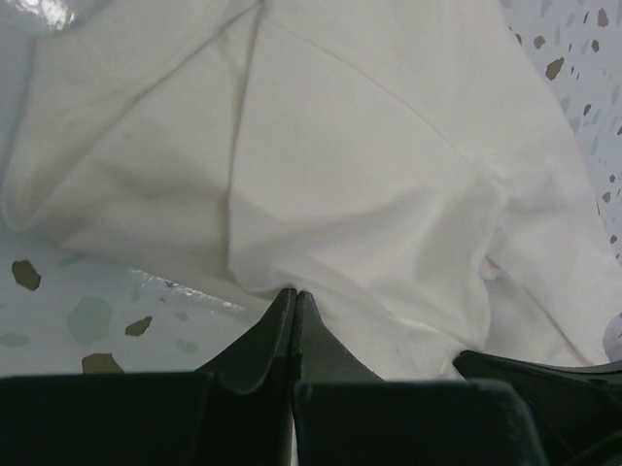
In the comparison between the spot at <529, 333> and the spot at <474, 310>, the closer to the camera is the spot at <474, 310>.
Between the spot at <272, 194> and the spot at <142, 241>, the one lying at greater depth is the spot at <272, 194>.
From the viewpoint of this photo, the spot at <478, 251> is 29.2 cm away.
